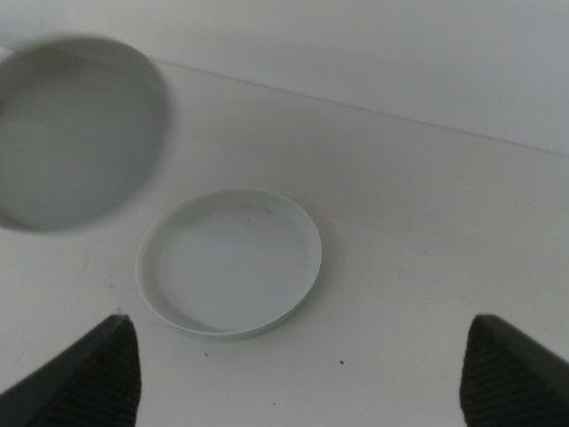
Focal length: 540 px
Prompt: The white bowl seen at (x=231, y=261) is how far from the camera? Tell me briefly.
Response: Looks like 55.2 cm.

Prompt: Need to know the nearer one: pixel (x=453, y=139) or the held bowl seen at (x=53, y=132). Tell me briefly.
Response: The held bowl seen at (x=53, y=132), by the look of it.

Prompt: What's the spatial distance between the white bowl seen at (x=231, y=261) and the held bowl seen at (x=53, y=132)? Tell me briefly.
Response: About 21.3 cm.

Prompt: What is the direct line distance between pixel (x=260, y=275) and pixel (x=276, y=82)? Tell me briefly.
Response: I get 32.1 cm.

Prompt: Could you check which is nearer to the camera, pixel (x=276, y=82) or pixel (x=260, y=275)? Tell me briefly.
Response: Pixel (x=260, y=275), it seems.

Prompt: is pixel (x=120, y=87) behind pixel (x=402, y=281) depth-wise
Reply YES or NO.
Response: NO

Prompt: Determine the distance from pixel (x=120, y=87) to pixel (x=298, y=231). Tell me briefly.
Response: 23.4 cm or so.

